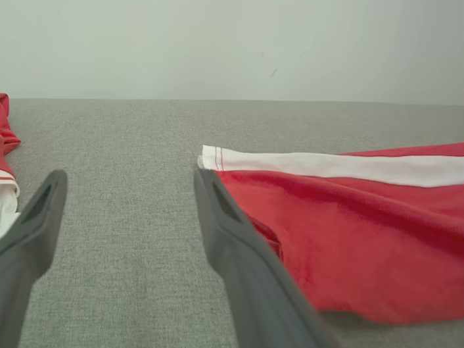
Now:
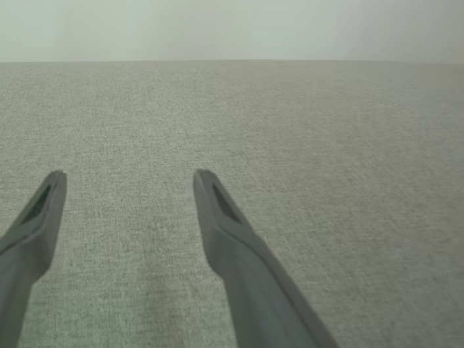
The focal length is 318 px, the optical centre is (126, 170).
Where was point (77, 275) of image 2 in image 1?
[117, 236]
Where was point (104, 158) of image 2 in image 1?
[134, 168]
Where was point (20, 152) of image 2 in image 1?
[75, 163]
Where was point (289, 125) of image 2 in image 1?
[271, 150]
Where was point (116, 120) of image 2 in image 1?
[142, 143]
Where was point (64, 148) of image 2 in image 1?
[105, 161]
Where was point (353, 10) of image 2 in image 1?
[346, 58]
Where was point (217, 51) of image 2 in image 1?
[226, 92]
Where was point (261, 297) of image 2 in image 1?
on the gripper
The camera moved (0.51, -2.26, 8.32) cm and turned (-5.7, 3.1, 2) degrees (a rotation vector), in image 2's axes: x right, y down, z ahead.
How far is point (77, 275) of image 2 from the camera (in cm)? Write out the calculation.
Match in image 1: (117, 236)
Lens distortion: small
Corrected for the turn = (117, 236) rotated by (5.7, -3.1, -2) degrees = (102, 204)
Shift in y = 204 - 275 = -71 px
Pixels from centre = 204 - 170 = 34 px
Depth = (focal length * move down - pixels from centre * move ahead) / shift = (318 * (-2.26) - 34 * 8.32) / (-71) = (-718.68 - 282.88) / (-71) = -1001.56 / (-71) = 14.1 cm
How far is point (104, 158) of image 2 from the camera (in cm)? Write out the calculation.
Match in image 1: (134, 168)
Lens distortion: small
Corrected for the turn = (134, 168) rotated by (5.7, -3.1, -2) degrees = (116, 136)
Shift in y = 136 - 158 = -22 px
Pixels from centre = 136 - 170 = -34 px
Depth = (focal length * move down - pixels from centre * move ahead) / shift = (318 * (-2.26) - (-34) * 8.32) / (-22) = (-718.68 - (-282.88)) / (-22) = -435.8 / (-22) = 19.8 cm
